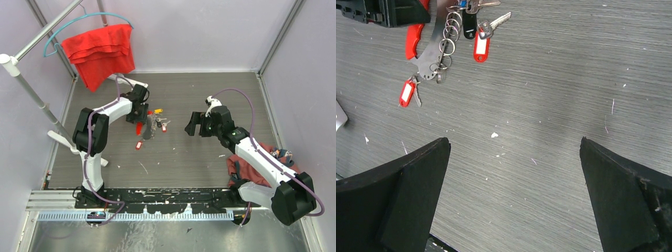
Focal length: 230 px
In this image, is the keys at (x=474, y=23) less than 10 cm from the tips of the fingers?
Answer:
No.
